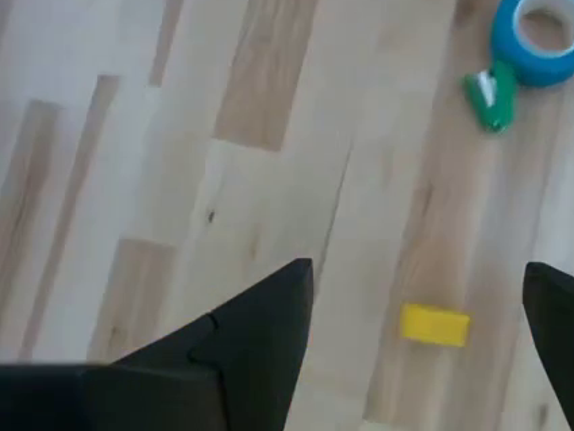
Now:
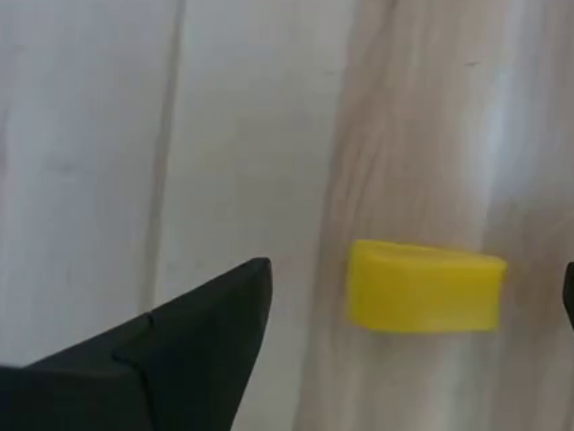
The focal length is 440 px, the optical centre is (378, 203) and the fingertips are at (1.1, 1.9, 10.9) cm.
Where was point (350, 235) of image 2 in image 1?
[402, 301]
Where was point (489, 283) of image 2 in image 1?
[462, 325]
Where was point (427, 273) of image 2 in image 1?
[435, 318]
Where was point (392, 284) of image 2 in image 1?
[420, 321]
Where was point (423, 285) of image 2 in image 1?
[433, 322]
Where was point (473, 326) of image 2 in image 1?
[455, 343]
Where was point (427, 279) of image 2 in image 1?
[435, 320]
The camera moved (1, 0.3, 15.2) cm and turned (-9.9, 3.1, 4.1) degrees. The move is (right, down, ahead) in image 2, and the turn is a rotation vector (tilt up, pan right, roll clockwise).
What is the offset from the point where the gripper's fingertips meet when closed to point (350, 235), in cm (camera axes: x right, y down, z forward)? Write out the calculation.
In image 1: (402, 301)
Lens distortion: small
With the camera's turn undone = (402, 301) rotated by (9.9, -3.1, -4.1) degrees = (382, 222)
Shift in x = 382 − 350 = 32 px
Pixels from centre = 382 − 378 = 4 px
Depth = (focal length × move right − pixels from centre × move ahead) / shift = (440 × 1 − 4 × 15.2) / 32 = (440 − 60.8) / 32 = 379.2 / 32 = 11.8 cm
Right of the camera = (x − centre x) × depth / focal length = (350 − 378) × 11.8 / 440 = -0.8 cm
Down from the camera = (y − centre y) × depth / focal length = (235 − 203) × 11.8 / 440 = 0.9 cm
From the fingertips = (right, down, depth) − fingertips = (-0.8, 0.9, 11.8) − (1.1, 1.9, 10.9) = (-1.9, -1.0, 0.9) cm
Between the fingers? maybe
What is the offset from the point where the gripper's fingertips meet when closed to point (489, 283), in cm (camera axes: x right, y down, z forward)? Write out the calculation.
In image 1: (462, 325)
Lens distortion: small
With the camera's turn undone = (462, 325) rotated by (9.9, -3.1, -4.1) degrees = (441, 240)
Shift in x = 441 − 489 = -48 px
Pixels from centre = 441 − 378 = 63 px
Depth = (focal length × move right − pixels from centre × move ahead) / shift = (440 × 1 − 63 × 15.2) / (-48) = (440 − 957.6) / (-48) = -517.6 / (-48) = 10.8 cm
Right of the camera = (x − centre x) × depth / focal length = (489 − 378) × 10.8 / 440 = 2.7 cm
Down from the camera = (y − centre y) × depth / focal length = (283 − 203) × 10.8 / 440 = 2.0 cm
From the fingertips = (right, down, depth) − fingertips = (2.7, 2.0, 10.8) − (1.1, 1.9, 10.9) = (1.6, 0.1, -0.1) cm
Between the fingers? yes
